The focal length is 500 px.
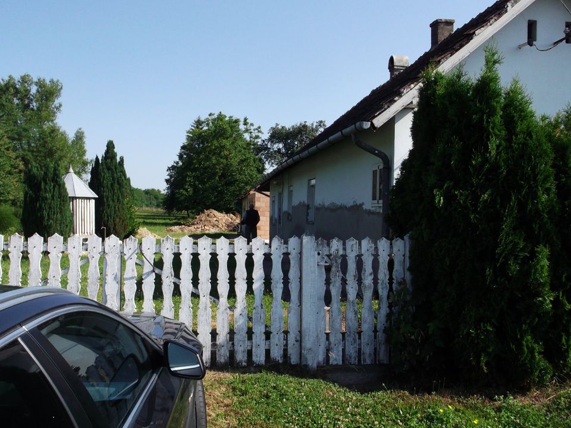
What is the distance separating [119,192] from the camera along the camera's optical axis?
25531mm

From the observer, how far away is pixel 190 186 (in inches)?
2060

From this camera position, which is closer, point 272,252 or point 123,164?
point 272,252

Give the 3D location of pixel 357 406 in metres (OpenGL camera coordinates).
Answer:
(0.62, -1.66, -4.33)

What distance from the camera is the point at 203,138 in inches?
2131

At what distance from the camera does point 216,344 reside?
542 centimetres

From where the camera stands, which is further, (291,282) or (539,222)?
(291,282)

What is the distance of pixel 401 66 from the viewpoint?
14.1m

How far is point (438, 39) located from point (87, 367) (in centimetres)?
1275

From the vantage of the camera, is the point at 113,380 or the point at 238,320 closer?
the point at 113,380

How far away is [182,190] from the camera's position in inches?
2061

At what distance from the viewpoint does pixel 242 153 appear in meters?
53.7

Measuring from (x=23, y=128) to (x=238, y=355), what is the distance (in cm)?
5440

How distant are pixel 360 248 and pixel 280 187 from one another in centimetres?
1480

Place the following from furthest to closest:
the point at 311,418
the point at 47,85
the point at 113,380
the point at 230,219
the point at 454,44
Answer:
the point at 47,85 → the point at 230,219 → the point at 454,44 → the point at 311,418 → the point at 113,380

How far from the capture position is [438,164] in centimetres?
481

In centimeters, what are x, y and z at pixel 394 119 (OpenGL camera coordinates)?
(174, 151, -802)

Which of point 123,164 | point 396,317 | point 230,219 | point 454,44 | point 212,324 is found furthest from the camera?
point 230,219

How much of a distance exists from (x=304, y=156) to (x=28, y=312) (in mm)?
10712

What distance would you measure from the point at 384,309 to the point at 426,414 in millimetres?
1472

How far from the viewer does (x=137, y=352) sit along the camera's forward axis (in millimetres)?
2385

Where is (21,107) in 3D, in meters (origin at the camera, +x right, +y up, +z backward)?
(-29.02, 11.68, -55.12)

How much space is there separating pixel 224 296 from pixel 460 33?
7.72 meters
